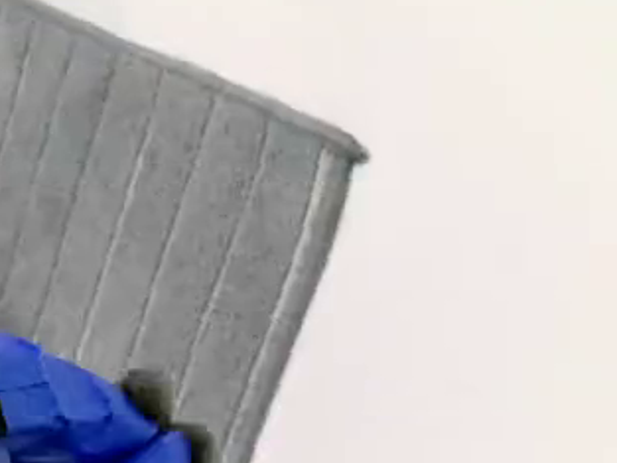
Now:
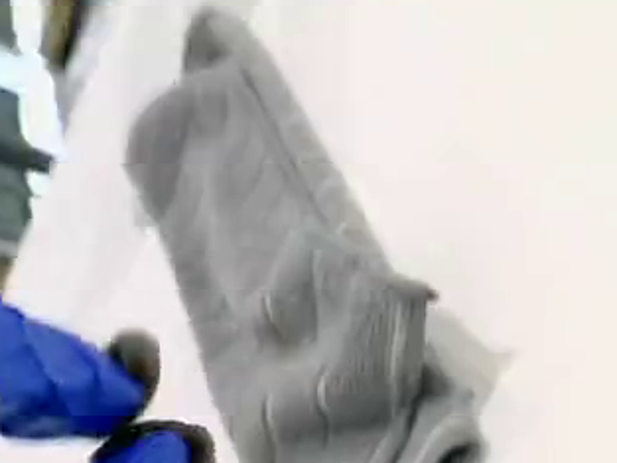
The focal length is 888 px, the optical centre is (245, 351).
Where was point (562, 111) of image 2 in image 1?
[442, 210]
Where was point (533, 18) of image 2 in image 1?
[402, 77]
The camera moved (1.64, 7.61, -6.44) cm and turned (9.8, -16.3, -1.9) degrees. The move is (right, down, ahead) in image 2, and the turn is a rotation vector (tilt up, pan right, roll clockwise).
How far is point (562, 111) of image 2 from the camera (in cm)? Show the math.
Match in image 1: (442, 210)
Lens distortion: small
Corrected for the turn = (442, 210) rotated by (-9.8, 16.3, 1.9) degrees = (732, 369)
Shift in y = 369 - 111 = 258 px
Pixels from centre = 369 - 351 = 18 px
Depth = (focal length * move down - pixels from centre * move ahead) / shift = (888 * 7.61 - 18 * (-6.44)) / 258 = (6757.68 - (-115.92)) / 258 = 6873.6 / 258 = 26.6 cm
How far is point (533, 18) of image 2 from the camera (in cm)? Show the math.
Match in image 1: (402, 77)
Lens distortion: small
Corrected for the turn = (402, 77) rotated by (-9.8, 16.3, 1.9) degrees = (680, 229)
Shift in y = 229 - 18 = 211 px
Pixels from centre = 229 - 351 = -122 px
Depth = (focal length * move down - pixels from centre * move ahead) / shift = (888 * 7.61 - (-122) * (-6.44)) / 211 = (6757.68 - 785.68) / 211 = 5972 / 211 = 28.3 cm
